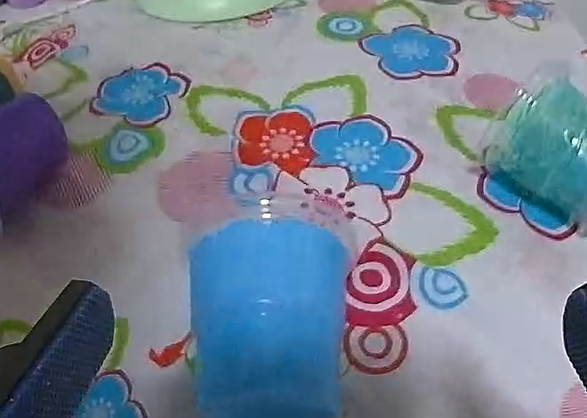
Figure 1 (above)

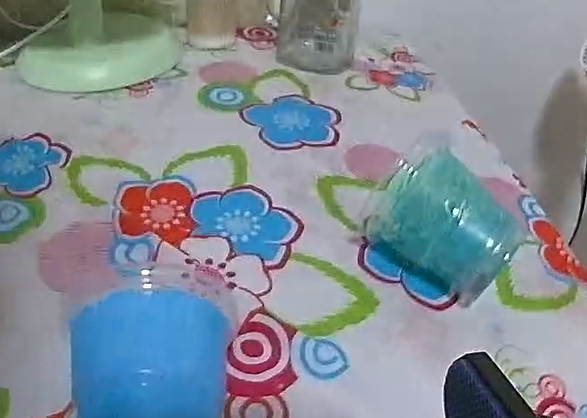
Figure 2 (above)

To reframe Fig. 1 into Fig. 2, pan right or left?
right
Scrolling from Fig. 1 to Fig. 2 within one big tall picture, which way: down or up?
up
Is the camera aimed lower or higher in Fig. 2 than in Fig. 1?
higher
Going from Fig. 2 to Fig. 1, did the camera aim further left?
yes
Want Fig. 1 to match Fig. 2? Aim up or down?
up
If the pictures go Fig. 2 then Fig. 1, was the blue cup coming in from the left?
yes
